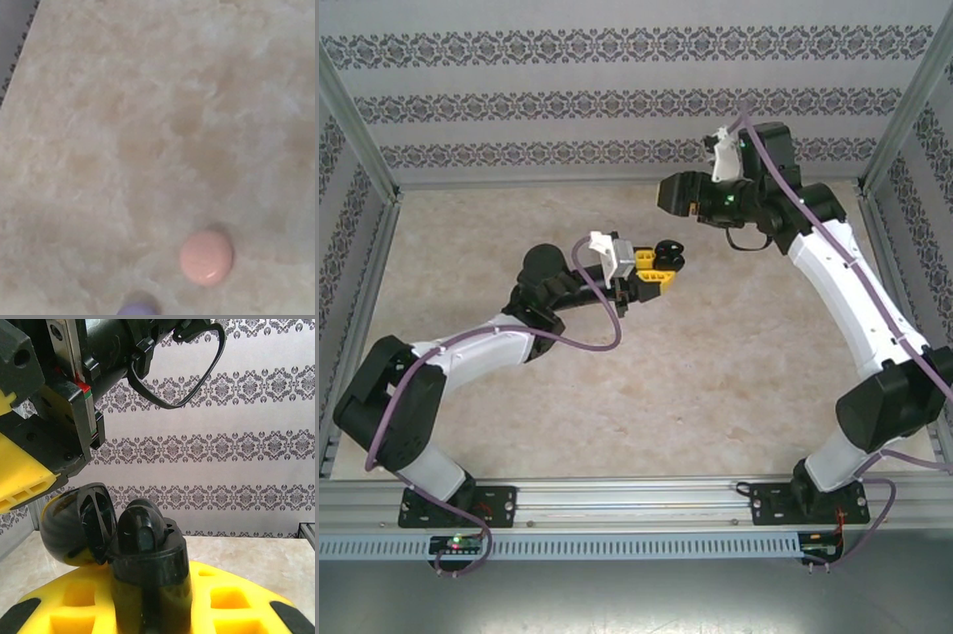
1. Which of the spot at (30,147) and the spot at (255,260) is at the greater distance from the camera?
The spot at (30,147)
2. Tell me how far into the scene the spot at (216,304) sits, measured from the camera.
Around 44.0 cm
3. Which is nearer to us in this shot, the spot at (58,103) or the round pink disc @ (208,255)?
The round pink disc @ (208,255)
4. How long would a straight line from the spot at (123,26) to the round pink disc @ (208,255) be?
Around 33.0 cm
